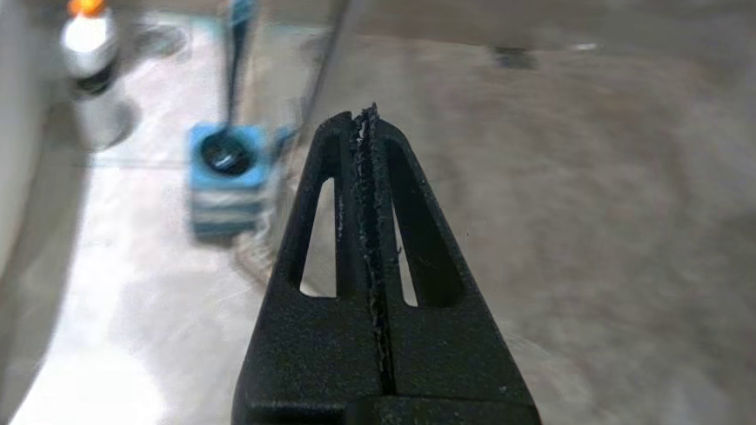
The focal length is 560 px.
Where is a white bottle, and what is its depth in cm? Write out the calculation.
Location: (89, 34)
Opposite edges: (68, 71), (115, 66)
Apparent size = √((115 − 68)² + (71 − 66)²) = 47 px
Real size ≈ 5.6 cm
Depth = focal length × real size ÷ apparent size = 560 × 5.6 ÷ 47 = 66.7 cm
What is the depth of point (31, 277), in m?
0.714
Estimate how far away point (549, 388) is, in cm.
70.5
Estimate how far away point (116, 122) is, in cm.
80.8
